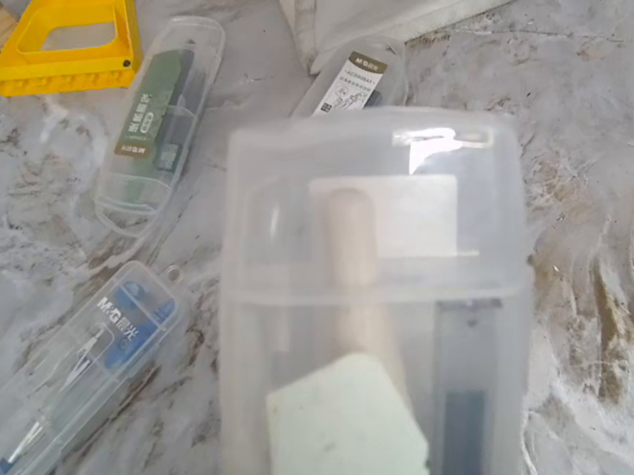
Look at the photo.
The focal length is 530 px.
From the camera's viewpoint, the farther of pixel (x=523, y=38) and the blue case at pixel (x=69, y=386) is pixel (x=523, y=38).
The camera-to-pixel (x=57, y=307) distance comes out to 31 cm.
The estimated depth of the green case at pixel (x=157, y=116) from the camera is 32 cm.
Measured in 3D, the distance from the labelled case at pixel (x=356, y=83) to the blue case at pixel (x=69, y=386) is 21 cm.
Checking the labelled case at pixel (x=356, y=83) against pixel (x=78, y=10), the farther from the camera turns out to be pixel (x=78, y=10).
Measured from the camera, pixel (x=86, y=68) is 35 cm away.
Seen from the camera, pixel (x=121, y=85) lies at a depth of 36 cm.
